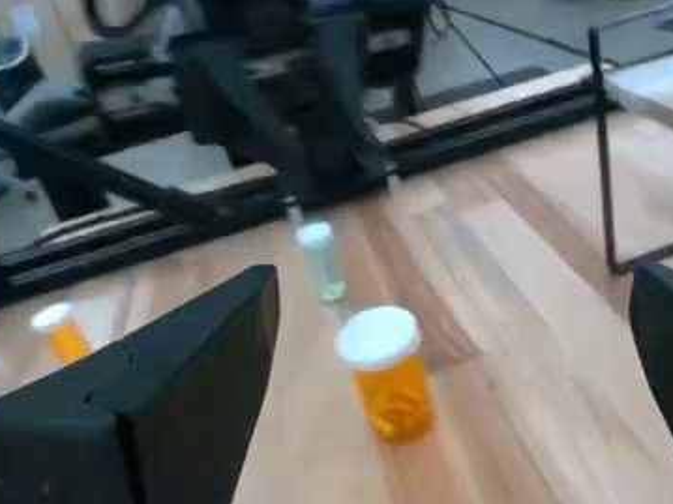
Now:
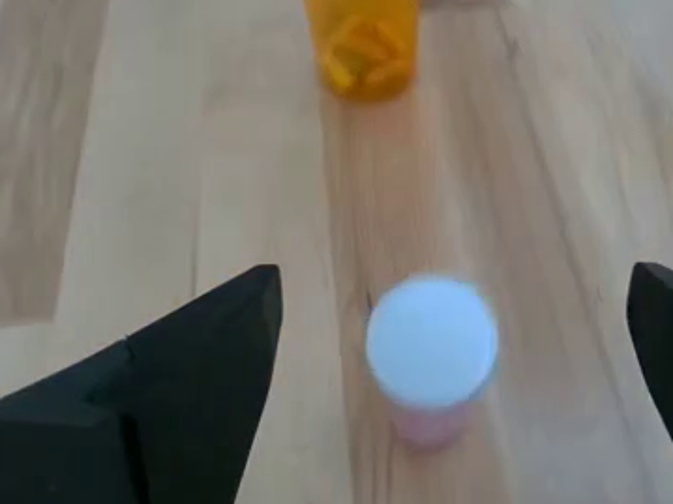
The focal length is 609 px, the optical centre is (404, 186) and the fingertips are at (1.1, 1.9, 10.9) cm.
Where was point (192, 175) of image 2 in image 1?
out of view
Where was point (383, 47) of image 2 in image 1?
[408, 402]
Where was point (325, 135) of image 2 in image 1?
[383, 470]
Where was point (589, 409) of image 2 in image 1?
out of view
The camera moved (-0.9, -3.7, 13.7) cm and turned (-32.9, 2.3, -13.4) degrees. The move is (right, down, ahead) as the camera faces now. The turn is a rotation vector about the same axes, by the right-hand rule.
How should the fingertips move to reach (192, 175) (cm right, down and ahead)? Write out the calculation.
Same point in image 1: out of view, so can't triangulate
Depth by eye ≈ 21.4 cm
Right of the camera = (x − centre x) × depth ÷ focal length = (192 − 404) × 21.4 ÷ 609 = -7.4 cm
Down from the camera = (y − centre y) × depth ÷ focal length = (175 − 186) × 21.4 ÷ 609 = -0.4 cm
Offset = (right, down, depth) − fingertips = (-7.4, -0.4, 21.4) − (1.1, 1.9, 10.9) = (-8.5, -2.3, 10.5) cm
Between the fingers? no
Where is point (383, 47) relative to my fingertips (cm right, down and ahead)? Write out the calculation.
Same point in image 1: (408, 402)
Lens distortion: small
Corrected for the turn = (408, 402) rotated by (32.9, -2.3, 13.4) degrees = (376, 37)
Shift in y = 37 − 47 = -10 px
Pixels from centre = 37 − 186 = -149 px
Depth = (focal length × move down − pixels from centre × move ahead) ÷ shift = (609 × (-3.7) − (-149) × 13.7) ÷ (-10) = (-2253.3 − (-2041.3)) ÷ (-10) = -212 ÷ (-10) = 21.2 cm
Right of the camera = (x − centre x) × depth ÷ focal length = (383 − 404) × 21.2 ÷ 609 = -0.7 cm
Down from the camera = (y − centre y) × depth ÷ focal length = (47 − 186) × 21.2 ÷ 609 = -4.8 cm
Offset = (right, down, depth) − fingertips = (-0.7, -4.8, 21.2) − (1.1, 1.9, 10.9) = (-1.8, -6.7, 10.3) cm
Between the fingers? no
